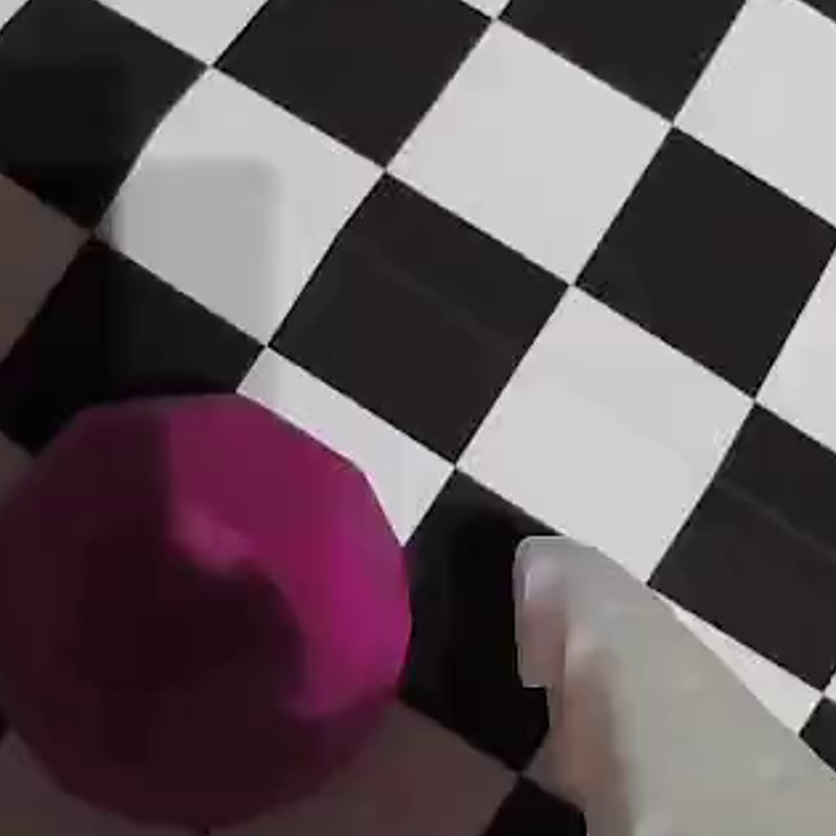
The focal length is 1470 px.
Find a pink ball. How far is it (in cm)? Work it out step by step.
Location: (192, 577)
Endpoints: (28, 476), (356, 749)
Size in the image = √((356 − 28)² + (749 − 476)²) = 427 px
Real size ≈ 3.1 cm
Depth = focal length × real size / size in the image = 1470 × 3.1 / 427 = 10.7 cm
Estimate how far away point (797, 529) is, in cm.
12.8
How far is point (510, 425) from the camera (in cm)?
13.1
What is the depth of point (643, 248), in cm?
13.5
